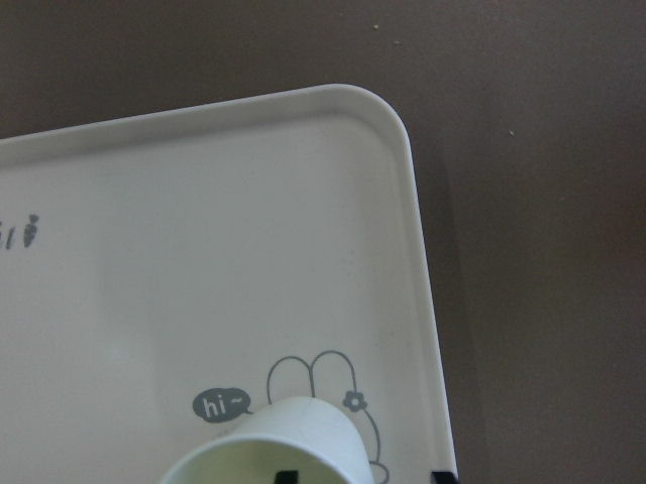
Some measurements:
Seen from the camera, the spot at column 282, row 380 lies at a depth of 22.1 centimetres.
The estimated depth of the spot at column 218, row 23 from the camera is 23.8 centimetres.
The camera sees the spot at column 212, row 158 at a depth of 23.2 centimetres.
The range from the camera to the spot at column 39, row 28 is 24.9 centimetres.
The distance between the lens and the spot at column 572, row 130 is 21.5 centimetres.
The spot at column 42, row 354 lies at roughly 23.5 centimetres from the camera.
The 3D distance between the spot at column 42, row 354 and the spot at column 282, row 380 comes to 12.3 centimetres.
